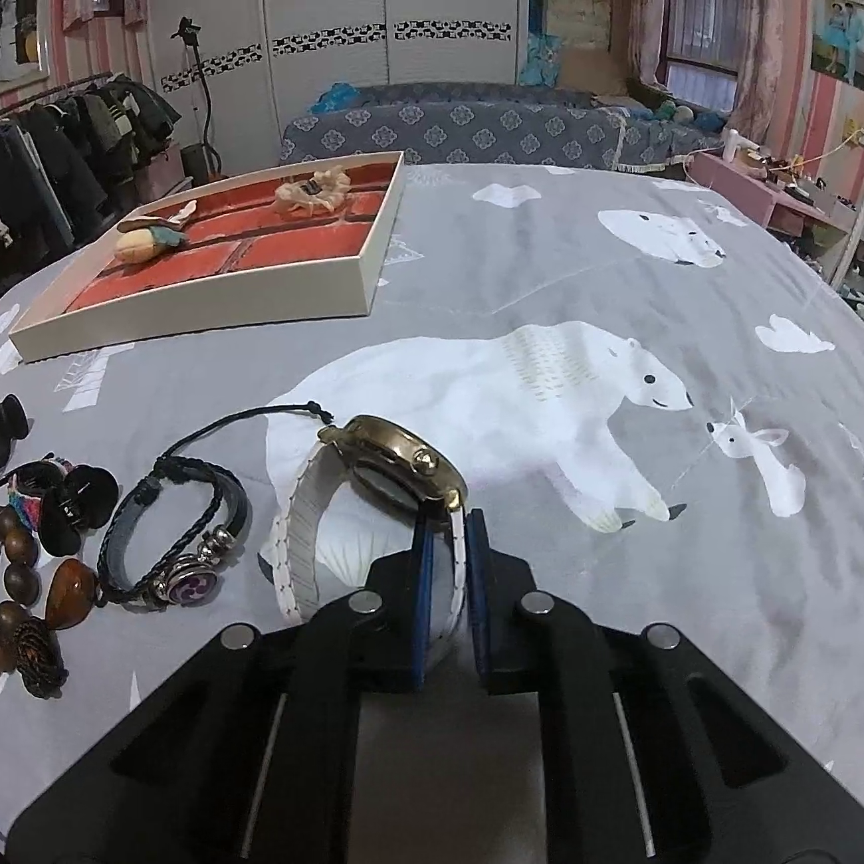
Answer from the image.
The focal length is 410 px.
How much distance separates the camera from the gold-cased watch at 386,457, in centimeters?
11.1
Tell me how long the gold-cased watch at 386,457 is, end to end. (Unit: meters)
0.040
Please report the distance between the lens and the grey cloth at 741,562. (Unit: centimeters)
10.9
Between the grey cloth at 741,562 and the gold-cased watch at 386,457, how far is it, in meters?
0.126
